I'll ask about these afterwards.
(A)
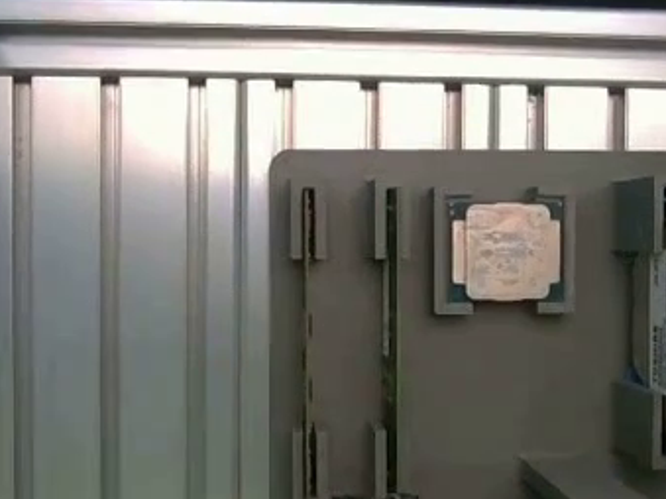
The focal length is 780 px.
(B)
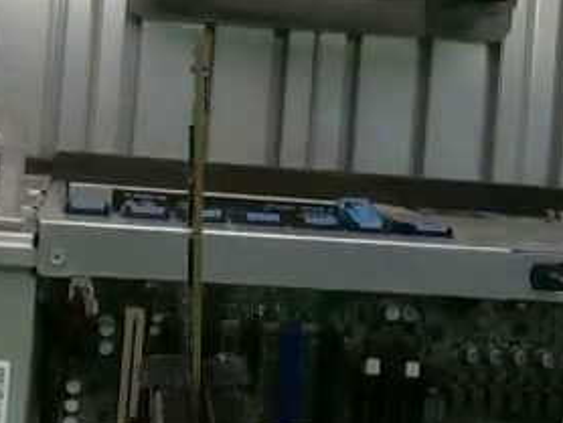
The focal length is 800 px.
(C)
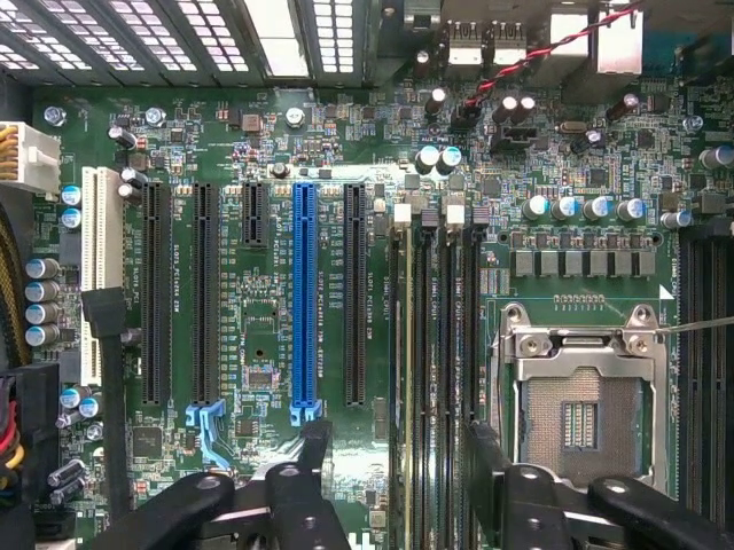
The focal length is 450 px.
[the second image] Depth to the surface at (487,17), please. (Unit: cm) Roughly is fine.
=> 44 cm
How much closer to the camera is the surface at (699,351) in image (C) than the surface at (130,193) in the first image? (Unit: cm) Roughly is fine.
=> 17 cm
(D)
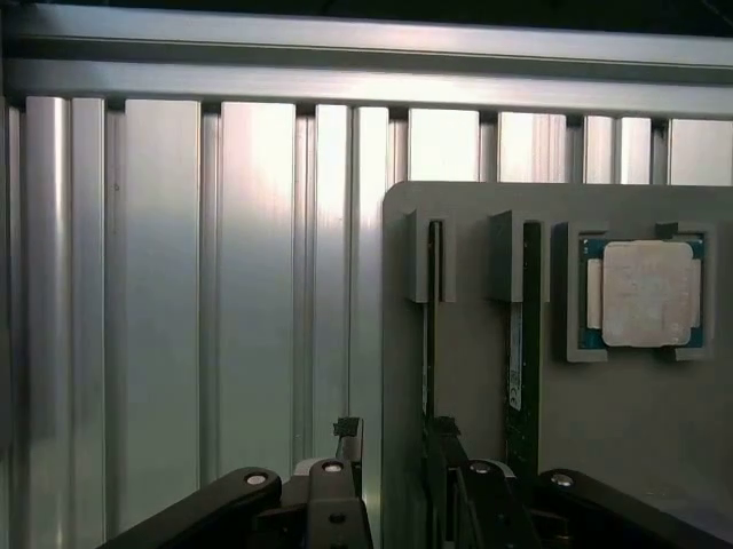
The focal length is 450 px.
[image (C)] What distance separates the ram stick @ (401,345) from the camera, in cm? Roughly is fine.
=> 19 cm
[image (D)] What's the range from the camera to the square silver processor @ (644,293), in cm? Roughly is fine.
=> 18 cm
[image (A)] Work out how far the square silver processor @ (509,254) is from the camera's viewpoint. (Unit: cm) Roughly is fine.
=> 35 cm
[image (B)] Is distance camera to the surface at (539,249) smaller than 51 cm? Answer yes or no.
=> yes
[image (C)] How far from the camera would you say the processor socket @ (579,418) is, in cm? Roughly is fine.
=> 19 cm
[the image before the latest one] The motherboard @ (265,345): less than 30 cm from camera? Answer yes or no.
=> yes
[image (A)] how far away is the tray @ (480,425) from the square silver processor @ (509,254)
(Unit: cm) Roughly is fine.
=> 8 cm
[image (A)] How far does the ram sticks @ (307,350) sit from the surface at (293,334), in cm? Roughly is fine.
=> 1 cm
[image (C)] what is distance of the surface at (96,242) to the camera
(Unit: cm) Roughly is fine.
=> 18 cm
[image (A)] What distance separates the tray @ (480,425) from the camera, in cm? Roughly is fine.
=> 36 cm
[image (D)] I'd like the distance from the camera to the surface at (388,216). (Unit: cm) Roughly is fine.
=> 19 cm
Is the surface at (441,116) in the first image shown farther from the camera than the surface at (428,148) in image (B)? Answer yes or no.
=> no
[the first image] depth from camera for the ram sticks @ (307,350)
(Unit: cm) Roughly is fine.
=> 35 cm
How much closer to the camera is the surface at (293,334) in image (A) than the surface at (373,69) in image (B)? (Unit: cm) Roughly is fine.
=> 8 cm
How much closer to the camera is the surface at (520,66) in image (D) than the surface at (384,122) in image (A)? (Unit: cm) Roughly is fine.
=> 16 cm
